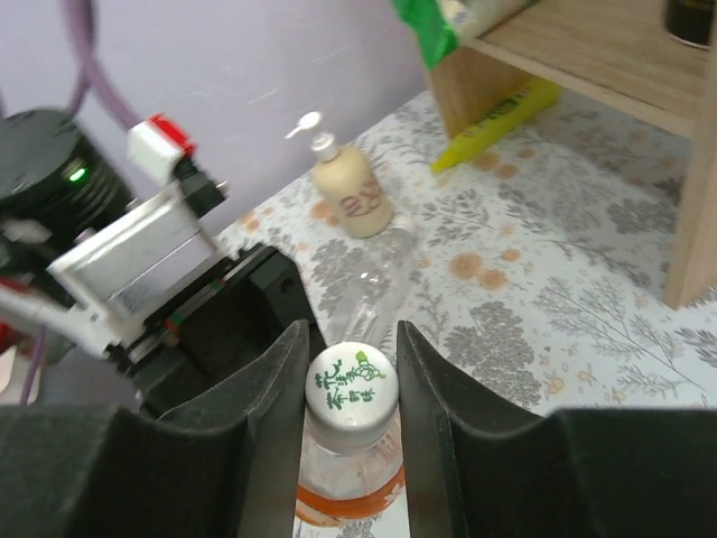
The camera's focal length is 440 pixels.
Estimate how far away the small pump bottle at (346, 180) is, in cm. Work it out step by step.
True size ≈ 18.9 cm
Edge pixels: (304, 115), (379, 231)
Apparent size = √((379 − 304)² + (231 − 115)²) = 138 px
Distance from the camera = focal length × true size ÷ apparent size = 440 × 18.9 ÷ 138 = 60.3 cm
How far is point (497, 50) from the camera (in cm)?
40.4
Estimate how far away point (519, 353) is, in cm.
45.3
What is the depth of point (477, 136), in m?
0.62
